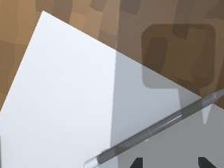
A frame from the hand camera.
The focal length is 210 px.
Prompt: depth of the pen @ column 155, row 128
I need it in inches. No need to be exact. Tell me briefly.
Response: Depth: 6 in.

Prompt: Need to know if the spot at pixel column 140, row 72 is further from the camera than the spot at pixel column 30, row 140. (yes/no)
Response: no

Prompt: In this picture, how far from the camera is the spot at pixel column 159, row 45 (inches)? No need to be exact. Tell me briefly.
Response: Close to 6 in.

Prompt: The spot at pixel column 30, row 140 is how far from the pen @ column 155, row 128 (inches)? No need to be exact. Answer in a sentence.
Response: It comes to 4 in.

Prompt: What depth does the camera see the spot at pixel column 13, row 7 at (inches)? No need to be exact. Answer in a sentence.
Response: That's 7 in.

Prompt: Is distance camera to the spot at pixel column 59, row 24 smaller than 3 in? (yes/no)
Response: no

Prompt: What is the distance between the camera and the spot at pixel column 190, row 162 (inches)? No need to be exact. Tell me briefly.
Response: Looks like 7 in.

